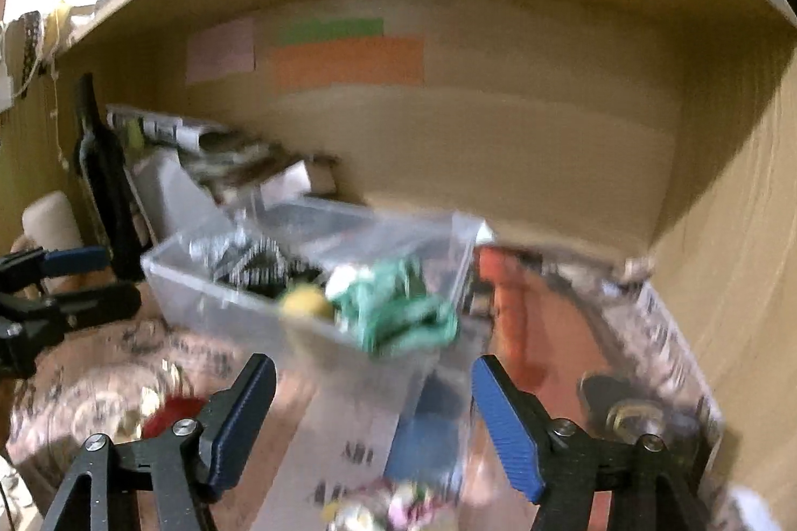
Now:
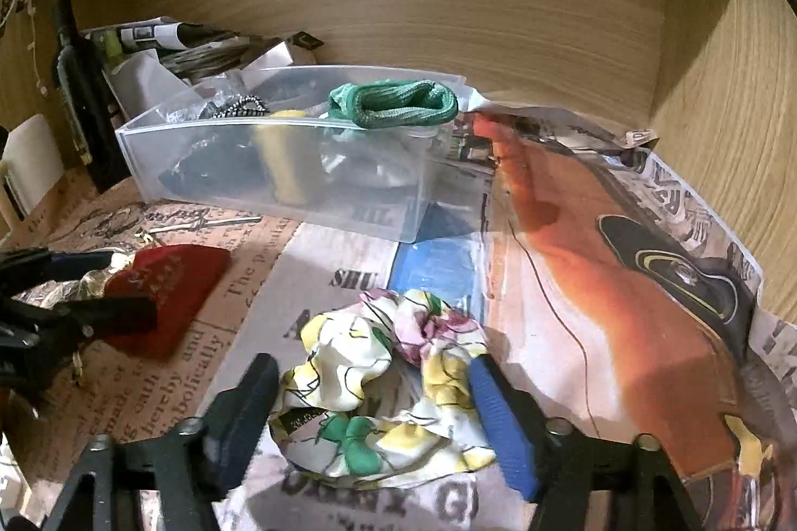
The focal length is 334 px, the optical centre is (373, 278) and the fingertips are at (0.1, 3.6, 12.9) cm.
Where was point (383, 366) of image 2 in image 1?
out of view
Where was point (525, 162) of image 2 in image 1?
[522, 312]
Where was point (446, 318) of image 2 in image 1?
[427, 505]
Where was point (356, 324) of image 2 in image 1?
[362, 512]
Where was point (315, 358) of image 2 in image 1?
out of view
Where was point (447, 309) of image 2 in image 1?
[429, 497]
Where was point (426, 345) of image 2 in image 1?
[410, 525]
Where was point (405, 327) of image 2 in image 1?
[396, 514]
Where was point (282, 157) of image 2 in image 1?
[300, 330]
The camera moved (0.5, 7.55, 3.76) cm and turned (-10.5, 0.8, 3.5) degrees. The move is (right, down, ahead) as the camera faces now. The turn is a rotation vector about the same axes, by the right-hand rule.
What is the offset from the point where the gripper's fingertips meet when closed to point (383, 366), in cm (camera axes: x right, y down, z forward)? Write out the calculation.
In image 1: out of view, so can't triangulate
Depth by eye: about 11.0 cm
Right of the camera = (x - centre x) * depth / focal length = (383 - 373) * 11.0 / 334 = 0.3 cm
Down from the camera = (y - centre y) * depth / focal length = (366 - 278) * 11.0 / 334 = 2.9 cm
Offset = (right, down, depth) - fingertips = (0.3, 2.9, 11.0) - (0.1, 3.6, 12.9) = (0.2, -0.7, -1.9) cm
Is that point where the fingertips would close? maybe
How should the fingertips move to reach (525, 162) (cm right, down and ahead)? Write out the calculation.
In image 1: (522, 312)
Lens distortion: too large to triangulate
Depth by eye: about 27.2 cm
Right of the camera: about 14.0 cm
Down from the camera: about -10.7 cm
Offset = (right, down, depth) - fingertips = (14.0, -10.7, 27.2) - (0.1, 3.6, 12.9) = (13.9, -14.3, 14.3) cm
Is that point where the fingertips would close? no
